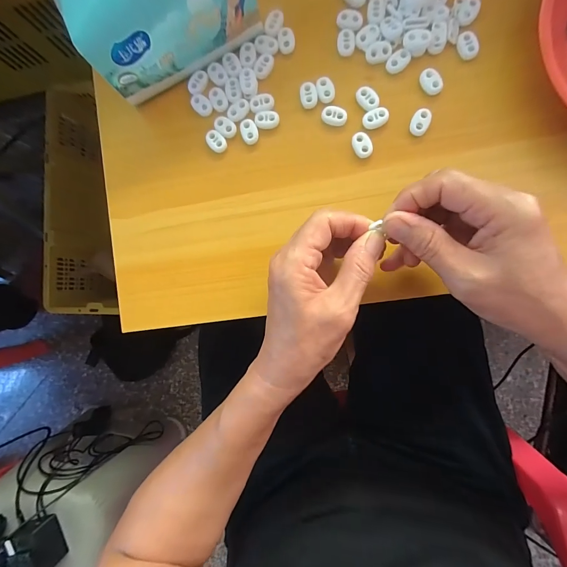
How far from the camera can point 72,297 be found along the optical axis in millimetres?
682

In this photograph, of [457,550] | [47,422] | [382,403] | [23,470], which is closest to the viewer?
[457,550]

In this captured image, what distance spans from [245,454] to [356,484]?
0.20 meters

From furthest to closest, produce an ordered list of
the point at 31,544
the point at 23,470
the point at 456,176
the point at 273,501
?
the point at 23,470 → the point at 31,544 → the point at 273,501 → the point at 456,176

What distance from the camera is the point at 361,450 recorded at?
0.38 meters

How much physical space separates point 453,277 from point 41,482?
31.53 inches

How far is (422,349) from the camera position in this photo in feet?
1.25

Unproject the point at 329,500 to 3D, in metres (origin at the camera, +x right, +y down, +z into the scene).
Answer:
(0.053, 0.252, 0.354)

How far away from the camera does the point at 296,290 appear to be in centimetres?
19.5

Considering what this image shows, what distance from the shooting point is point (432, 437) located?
355 millimetres

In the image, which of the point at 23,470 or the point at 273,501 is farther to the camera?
the point at 23,470

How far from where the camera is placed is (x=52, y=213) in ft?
2.06

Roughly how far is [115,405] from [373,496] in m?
0.77

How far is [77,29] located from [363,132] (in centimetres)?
23.1

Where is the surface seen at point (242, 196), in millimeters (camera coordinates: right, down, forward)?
(-38, -82, 284)

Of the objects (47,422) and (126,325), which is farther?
(47,422)

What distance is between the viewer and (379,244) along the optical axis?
21.1 cm

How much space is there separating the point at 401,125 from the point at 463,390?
30.0 cm

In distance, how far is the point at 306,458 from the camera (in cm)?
37.7

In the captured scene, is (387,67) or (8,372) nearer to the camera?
(387,67)

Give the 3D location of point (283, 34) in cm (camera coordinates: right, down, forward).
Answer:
(0.0, -22.4, 27.4)

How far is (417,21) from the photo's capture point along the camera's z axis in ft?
0.85

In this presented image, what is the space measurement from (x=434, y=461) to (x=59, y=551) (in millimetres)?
649
